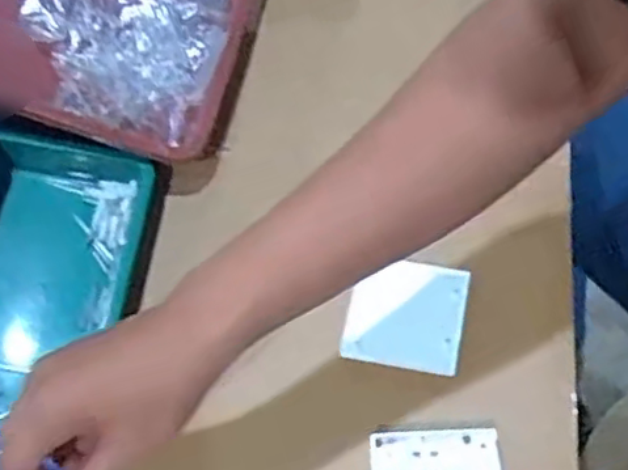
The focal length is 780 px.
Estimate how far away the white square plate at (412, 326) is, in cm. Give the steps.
Edge pixels: (348, 304), (464, 325)
Real size ≈ 9.0 cm
Size in pixels = √((464 − 348)² + (325 − 304)²) = 118 px
Distance = focal length × real size / size in pixels = 780 × 9.0 / 118 = 59.5 cm
